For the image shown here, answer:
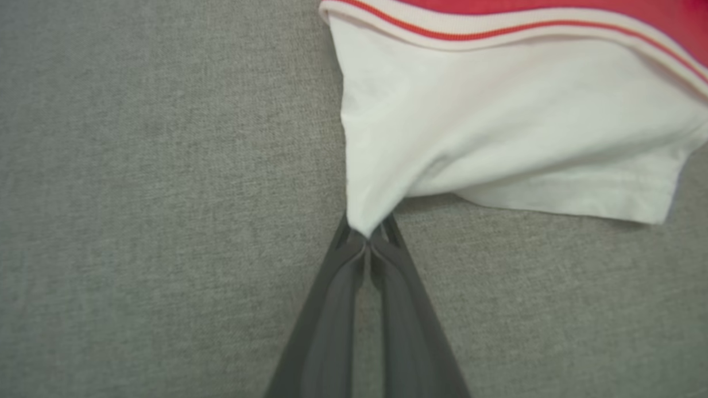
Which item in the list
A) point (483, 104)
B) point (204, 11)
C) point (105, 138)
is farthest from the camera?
point (204, 11)

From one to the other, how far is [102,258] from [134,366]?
4.0cm

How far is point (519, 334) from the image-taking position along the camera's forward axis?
10.0cm

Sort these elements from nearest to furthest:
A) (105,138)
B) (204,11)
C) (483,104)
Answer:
(483,104)
(105,138)
(204,11)

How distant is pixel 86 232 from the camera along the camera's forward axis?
10.3cm

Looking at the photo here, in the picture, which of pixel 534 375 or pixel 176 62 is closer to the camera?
pixel 534 375

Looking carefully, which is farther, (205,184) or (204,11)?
(204,11)

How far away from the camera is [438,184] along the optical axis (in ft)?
0.31

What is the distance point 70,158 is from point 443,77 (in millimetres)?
156

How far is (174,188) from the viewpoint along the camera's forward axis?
108 mm

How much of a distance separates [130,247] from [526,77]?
0.16 meters

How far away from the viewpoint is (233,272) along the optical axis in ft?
0.33

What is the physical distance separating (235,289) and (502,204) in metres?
0.10

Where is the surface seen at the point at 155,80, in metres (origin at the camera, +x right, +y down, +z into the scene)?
(-0.089, -0.053, 0.123)

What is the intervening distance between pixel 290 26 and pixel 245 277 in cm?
11.5

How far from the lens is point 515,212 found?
107mm

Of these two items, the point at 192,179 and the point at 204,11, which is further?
the point at 204,11

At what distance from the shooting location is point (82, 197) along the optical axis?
10.7 cm

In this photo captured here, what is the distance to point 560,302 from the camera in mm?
102

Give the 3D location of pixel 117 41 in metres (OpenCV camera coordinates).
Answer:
(-0.117, -0.078, 0.132)

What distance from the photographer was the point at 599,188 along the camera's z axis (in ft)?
0.34

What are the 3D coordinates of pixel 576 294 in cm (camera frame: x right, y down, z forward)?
(8.4, 3.6, 10.2)
